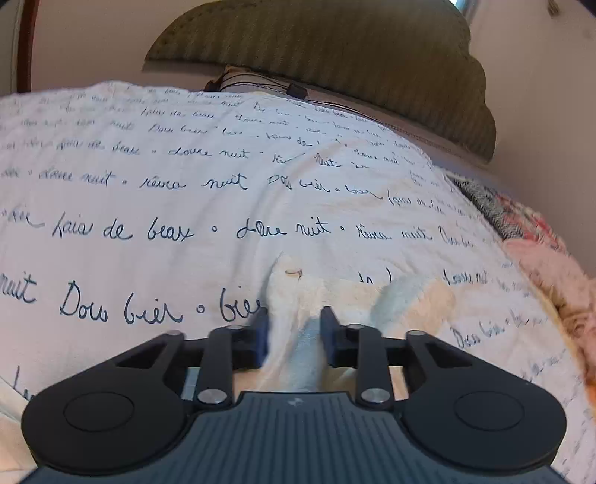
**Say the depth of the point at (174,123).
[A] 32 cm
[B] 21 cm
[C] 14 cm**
[A] 32 cm

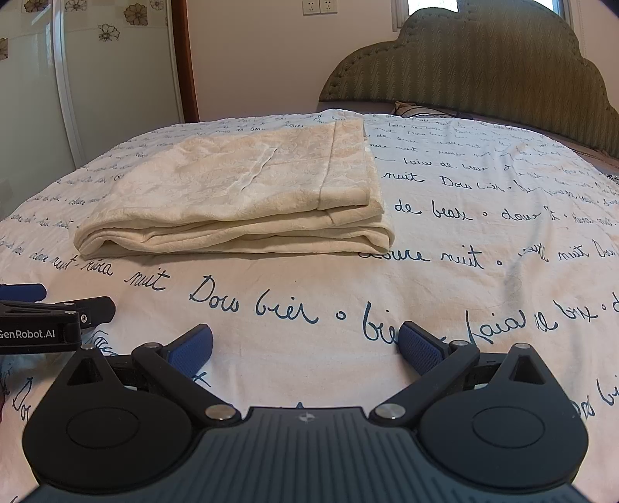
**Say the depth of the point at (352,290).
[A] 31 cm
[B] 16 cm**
[B] 16 cm

